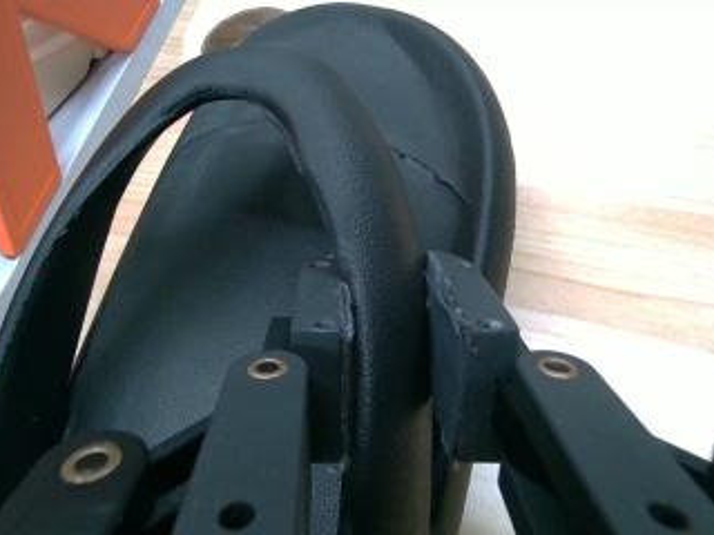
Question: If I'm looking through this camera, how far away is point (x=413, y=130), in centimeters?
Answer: 16.2 cm

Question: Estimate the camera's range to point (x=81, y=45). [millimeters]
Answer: 211 mm

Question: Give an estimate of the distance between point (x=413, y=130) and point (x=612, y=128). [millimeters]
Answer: 80 mm

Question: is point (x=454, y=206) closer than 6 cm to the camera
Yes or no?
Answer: no

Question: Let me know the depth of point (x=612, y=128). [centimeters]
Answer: 18.3 cm

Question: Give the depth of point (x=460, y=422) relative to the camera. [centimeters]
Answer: 7.5 cm

